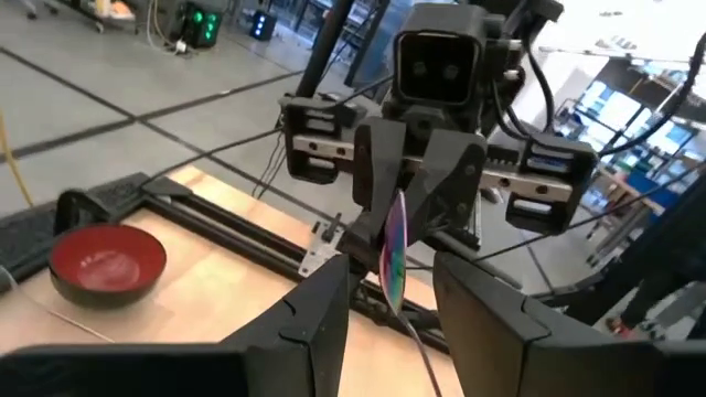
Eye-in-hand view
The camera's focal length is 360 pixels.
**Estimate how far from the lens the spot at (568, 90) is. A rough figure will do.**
4.5 meters

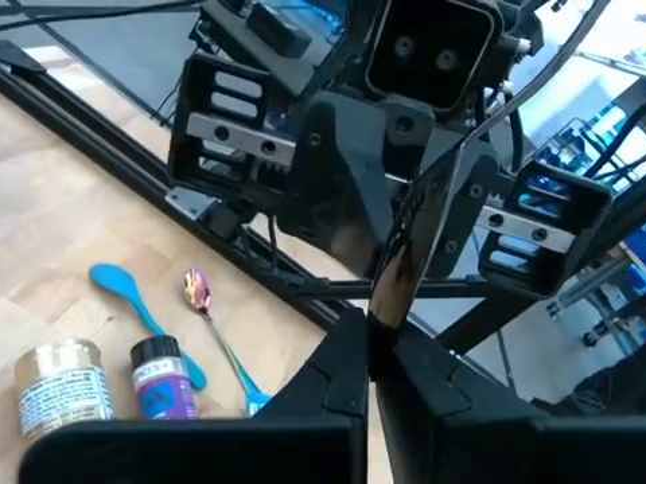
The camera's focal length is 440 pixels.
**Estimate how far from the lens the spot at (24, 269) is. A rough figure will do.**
0.4 meters

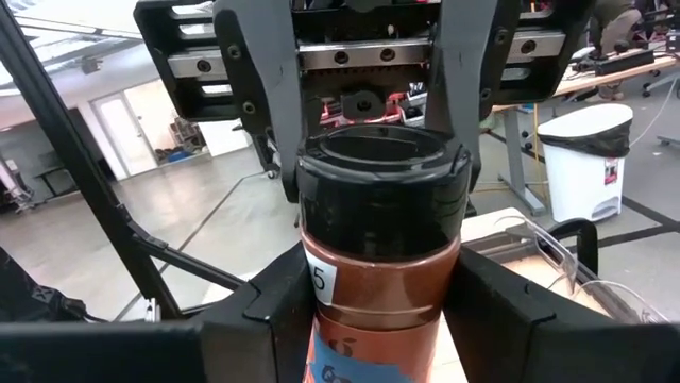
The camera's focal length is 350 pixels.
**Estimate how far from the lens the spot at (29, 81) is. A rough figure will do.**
0.5 meters

